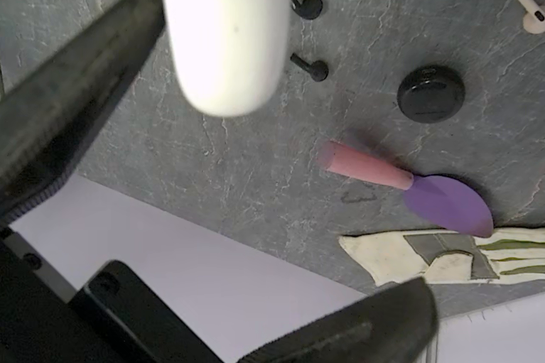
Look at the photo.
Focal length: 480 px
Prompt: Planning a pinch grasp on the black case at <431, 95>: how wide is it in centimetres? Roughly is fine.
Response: 5 cm

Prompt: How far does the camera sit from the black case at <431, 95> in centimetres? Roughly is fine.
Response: 37 cm

